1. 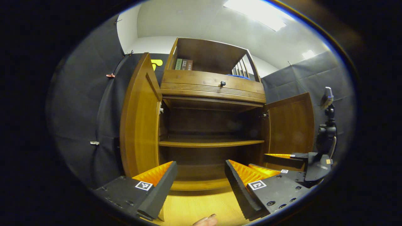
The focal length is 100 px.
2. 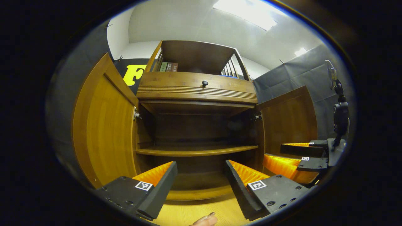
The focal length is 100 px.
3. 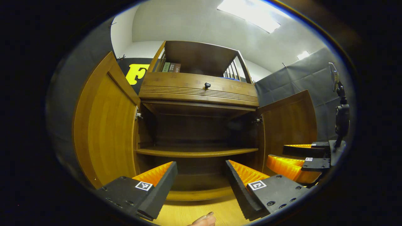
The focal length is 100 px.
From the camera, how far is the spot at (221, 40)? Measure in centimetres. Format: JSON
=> {"answer_cm": 134.0}
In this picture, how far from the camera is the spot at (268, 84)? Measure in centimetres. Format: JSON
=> {"answer_cm": 107.4}
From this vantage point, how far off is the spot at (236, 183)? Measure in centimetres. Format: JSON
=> {"answer_cm": 7.1}
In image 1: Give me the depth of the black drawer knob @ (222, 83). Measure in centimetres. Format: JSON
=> {"answer_cm": 42.9}
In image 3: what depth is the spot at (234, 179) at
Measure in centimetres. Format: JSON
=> {"answer_cm": 8.0}
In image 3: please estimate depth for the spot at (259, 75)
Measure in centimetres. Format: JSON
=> {"answer_cm": 168.7}
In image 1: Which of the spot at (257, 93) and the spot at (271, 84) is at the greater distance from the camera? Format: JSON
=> {"answer": "spot at (271, 84)"}
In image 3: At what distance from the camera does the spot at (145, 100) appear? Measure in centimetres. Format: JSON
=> {"answer_cm": 34.7}
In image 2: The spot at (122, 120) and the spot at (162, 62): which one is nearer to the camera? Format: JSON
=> {"answer": "spot at (122, 120)"}
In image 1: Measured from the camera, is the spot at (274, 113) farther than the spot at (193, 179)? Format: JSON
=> {"answer": false}
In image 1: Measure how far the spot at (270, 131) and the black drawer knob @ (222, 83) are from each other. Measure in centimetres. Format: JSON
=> {"answer_cm": 37.6}
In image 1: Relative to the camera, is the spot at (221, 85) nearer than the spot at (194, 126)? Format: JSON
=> {"answer": true}
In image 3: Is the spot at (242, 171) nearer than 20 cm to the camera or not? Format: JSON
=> {"answer": true}
